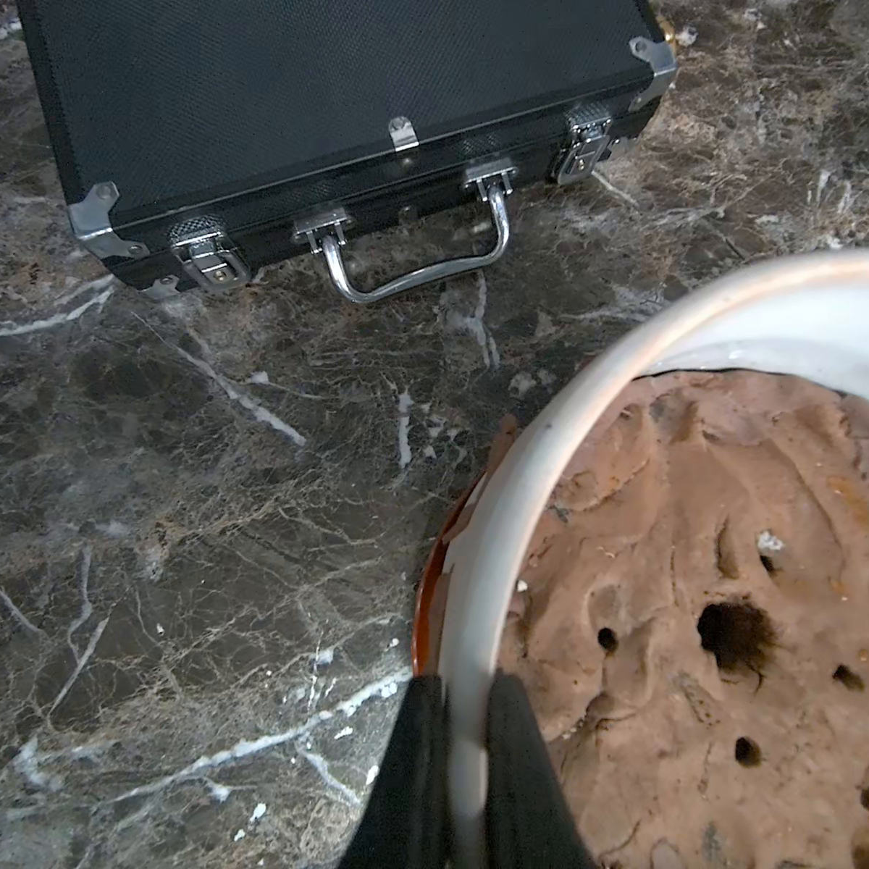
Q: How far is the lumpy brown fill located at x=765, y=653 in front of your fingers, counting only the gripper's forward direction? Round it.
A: 4 cm
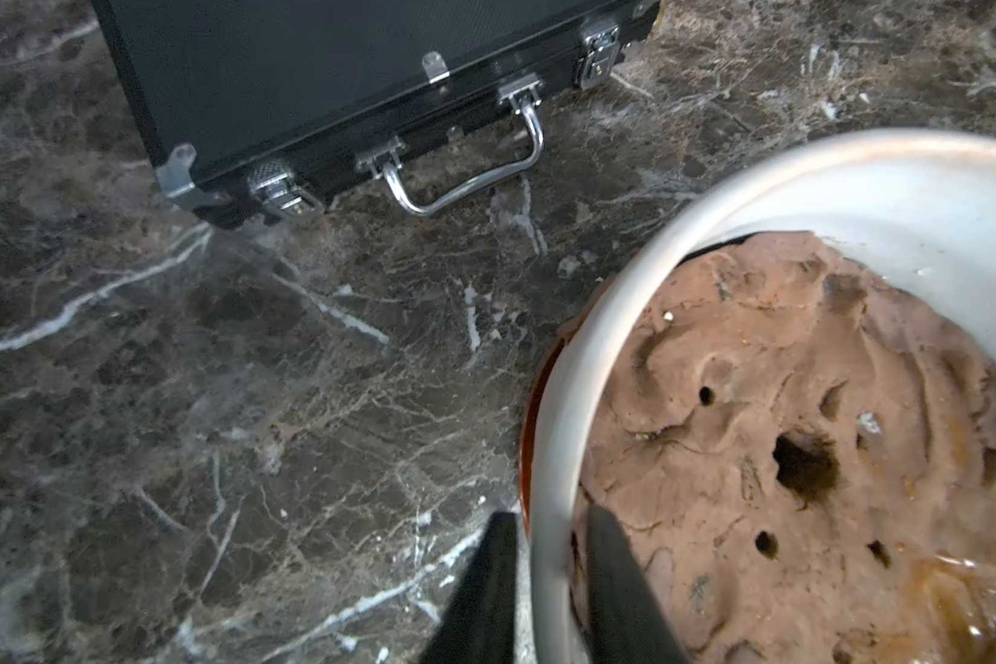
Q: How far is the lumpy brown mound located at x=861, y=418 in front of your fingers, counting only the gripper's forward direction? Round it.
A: 4 cm
